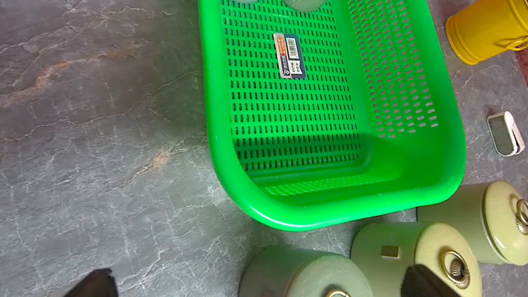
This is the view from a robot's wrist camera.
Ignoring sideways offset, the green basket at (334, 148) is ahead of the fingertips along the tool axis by 23.3 cm.
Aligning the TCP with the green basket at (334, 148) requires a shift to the right.
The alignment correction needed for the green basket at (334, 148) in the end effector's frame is 9.0 cm to the right and 10.6 cm down.
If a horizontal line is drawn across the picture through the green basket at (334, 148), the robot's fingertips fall below it.
